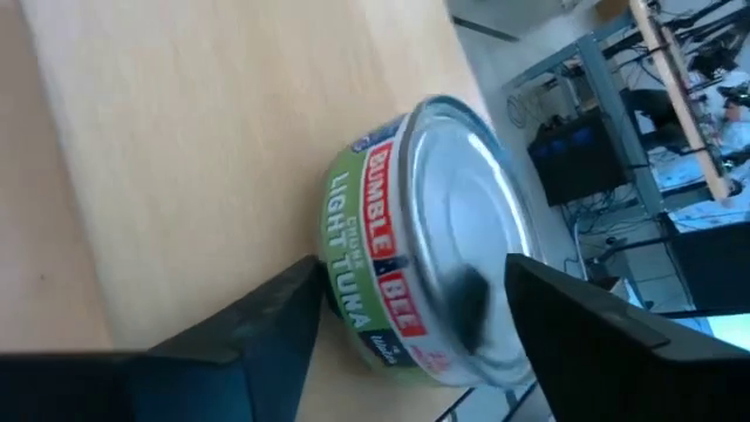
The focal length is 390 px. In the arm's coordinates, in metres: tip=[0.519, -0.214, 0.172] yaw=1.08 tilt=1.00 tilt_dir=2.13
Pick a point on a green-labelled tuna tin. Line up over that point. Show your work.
Green-labelled tuna tin: pixel (410, 236)
Going straight down, the gripper lands at: (414, 277)
Error right in the picture ≈ -0.020 m
Error up in the picture ≈ 0.001 m
Picture right, in the arm's axes = (cos(yaw), sin(yaw)) = (cos(1.08), sin(1.08)) = (0.471, 0.882)
Picture up, in the arm's axes = (-sin(yaw), cos(yaw)) = (-0.882, 0.471)
Move = error right · picture right + error up · picture up = -0.020 · (0.471, 0.882) + 0.001 · (-0.882, 0.471) = (-0.010, -0.017) m
Target = tip + move = (0.519, -0.214) + (-0.010, -0.017) = (0.509, -0.231) m
Length of the move = √((-0.010)² + (-0.017)²) = 0.01972 m
Already lined up (within 0.02 m)? 0.01972 < 0.02, so yes
